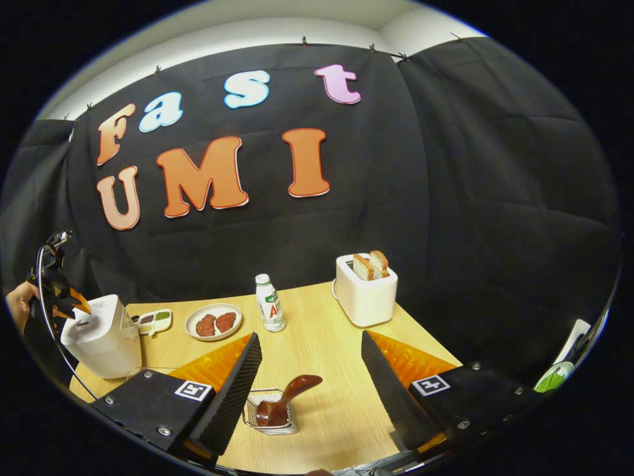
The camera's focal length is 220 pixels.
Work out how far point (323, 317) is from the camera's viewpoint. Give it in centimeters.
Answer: 61.7 centimeters
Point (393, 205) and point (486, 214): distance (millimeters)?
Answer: 418 millimeters
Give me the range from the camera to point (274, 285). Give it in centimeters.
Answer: 89.9 centimeters
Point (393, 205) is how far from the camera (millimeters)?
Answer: 893 millimeters
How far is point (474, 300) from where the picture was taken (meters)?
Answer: 0.656 meters
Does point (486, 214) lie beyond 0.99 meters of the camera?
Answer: no
